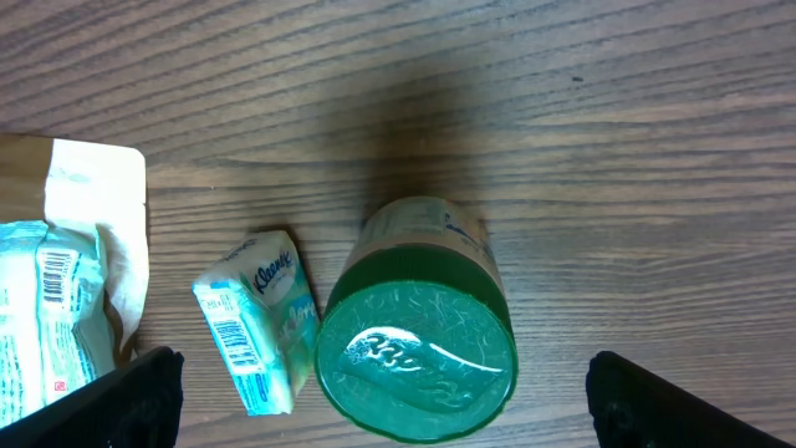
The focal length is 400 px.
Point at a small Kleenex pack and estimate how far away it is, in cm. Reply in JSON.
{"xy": [253, 288], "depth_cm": 16.9}
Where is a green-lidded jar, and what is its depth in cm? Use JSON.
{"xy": [416, 354], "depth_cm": 12.4}
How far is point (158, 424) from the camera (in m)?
0.086
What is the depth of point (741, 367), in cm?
21.0
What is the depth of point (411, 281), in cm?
11.7
